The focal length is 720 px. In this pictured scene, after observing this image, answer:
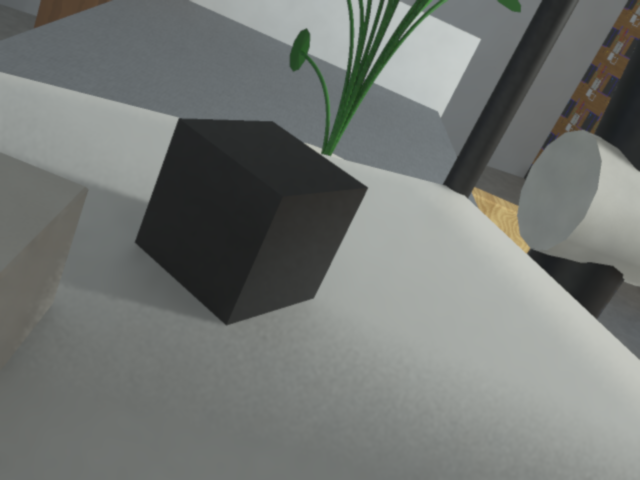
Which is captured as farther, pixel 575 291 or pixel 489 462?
pixel 575 291

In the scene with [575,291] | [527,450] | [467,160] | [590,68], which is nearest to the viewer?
[527,450]

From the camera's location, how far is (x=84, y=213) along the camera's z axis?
246 mm

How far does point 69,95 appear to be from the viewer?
1.088 feet

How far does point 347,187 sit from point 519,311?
13.7 centimetres

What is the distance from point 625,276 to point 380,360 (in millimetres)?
385

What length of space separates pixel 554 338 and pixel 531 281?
0.186 ft

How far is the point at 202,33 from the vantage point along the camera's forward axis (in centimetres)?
132.9

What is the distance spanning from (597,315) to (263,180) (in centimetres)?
45.0

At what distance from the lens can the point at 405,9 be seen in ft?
5.025

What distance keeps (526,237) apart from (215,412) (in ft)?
1.418

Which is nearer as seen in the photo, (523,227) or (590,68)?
(523,227)

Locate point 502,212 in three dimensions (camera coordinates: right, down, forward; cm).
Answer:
(40.2, -6.1, 158.1)

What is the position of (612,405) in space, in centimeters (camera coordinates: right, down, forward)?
(11.7, 6.6, 28.6)

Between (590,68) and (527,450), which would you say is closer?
(527,450)

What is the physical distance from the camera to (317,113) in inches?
46.30

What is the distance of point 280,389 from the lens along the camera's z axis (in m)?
0.206

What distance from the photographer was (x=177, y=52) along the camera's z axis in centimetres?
114.5

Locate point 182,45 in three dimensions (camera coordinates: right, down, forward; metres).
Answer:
(-0.229, -0.324, 1.195)

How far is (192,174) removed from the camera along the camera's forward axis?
0.734ft

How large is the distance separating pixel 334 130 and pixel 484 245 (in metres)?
0.271

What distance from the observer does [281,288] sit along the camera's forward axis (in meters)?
0.237

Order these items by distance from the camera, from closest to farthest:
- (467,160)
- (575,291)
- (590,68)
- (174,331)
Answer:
(174,331) < (467,160) < (575,291) < (590,68)
